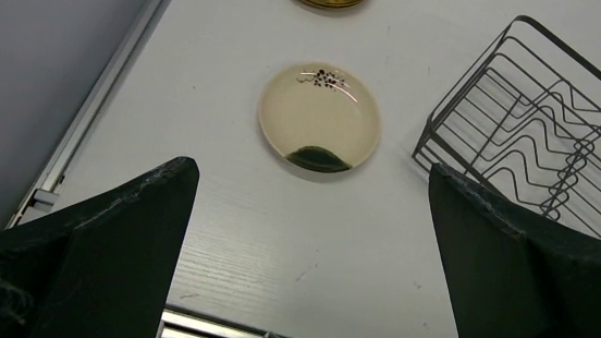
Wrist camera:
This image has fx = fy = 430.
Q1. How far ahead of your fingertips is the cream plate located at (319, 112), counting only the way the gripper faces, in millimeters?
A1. 268

